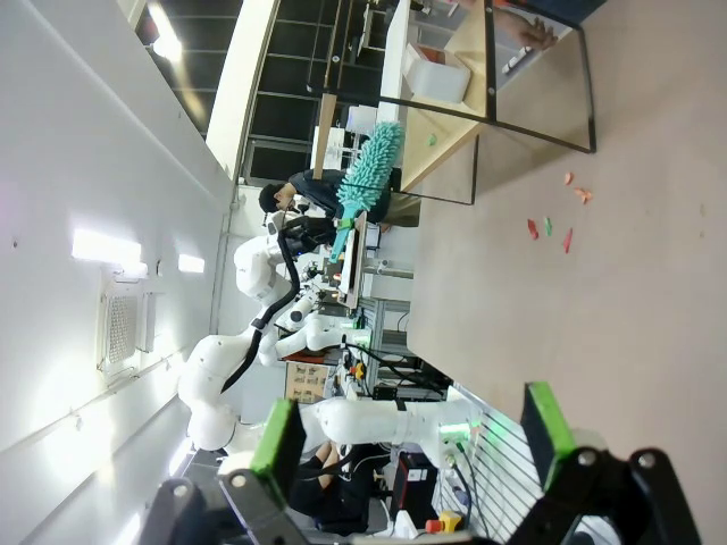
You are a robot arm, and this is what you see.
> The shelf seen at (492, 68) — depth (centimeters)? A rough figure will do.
41 cm.
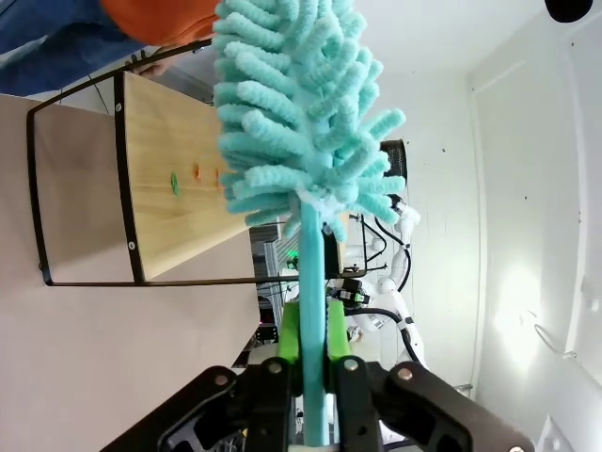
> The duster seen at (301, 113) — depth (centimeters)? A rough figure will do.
12 cm.
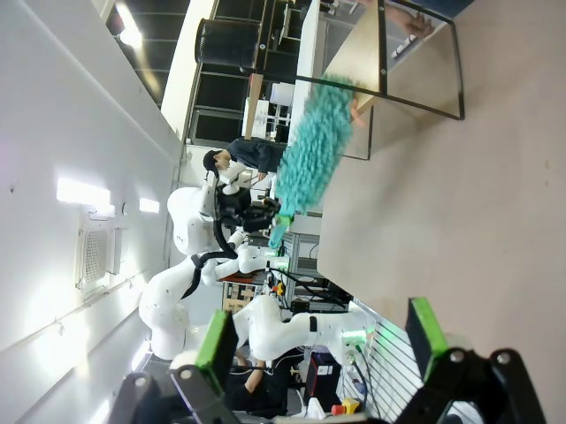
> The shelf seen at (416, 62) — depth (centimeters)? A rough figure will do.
59 cm.
